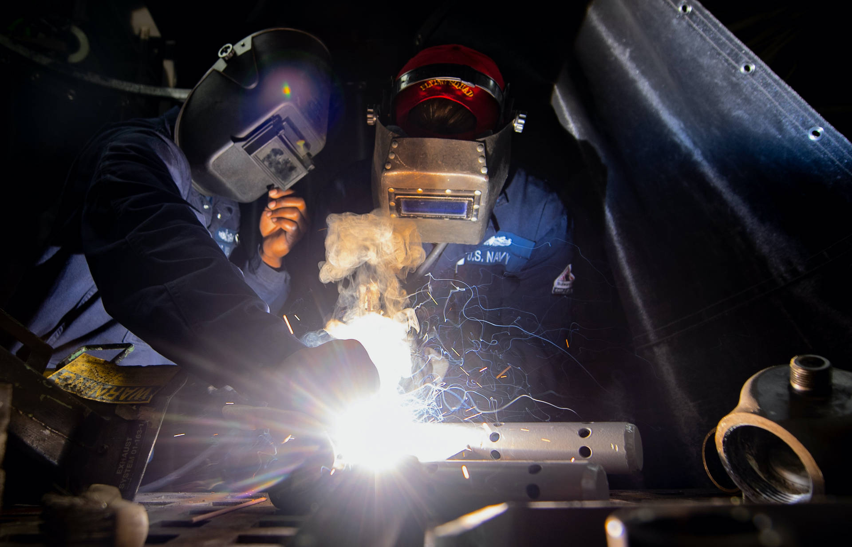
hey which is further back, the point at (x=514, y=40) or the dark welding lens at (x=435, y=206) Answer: The point at (x=514, y=40)
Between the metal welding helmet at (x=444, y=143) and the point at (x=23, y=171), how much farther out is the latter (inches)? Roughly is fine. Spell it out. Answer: Fifteen inches
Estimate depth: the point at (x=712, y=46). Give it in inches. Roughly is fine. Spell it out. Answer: Twenty-five inches
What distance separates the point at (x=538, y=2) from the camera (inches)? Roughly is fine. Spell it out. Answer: Thirty-eight inches
